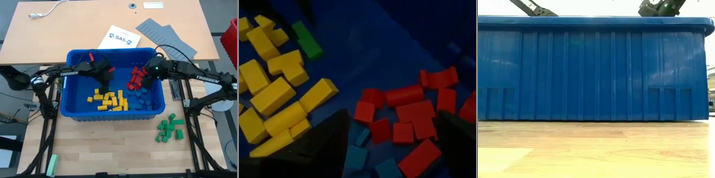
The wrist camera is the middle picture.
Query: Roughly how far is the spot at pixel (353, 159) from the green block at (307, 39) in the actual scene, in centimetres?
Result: Approximately 23.5 cm.
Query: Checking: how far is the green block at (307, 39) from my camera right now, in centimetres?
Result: About 38.5 cm from the camera.
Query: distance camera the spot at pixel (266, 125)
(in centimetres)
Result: 31.9 cm, roughly.
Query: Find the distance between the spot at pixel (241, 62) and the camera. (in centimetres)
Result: Maybe 39.4 cm.
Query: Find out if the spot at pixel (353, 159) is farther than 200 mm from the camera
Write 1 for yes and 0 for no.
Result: 1
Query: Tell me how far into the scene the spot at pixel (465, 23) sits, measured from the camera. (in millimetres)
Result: Estimated at 259 mm.
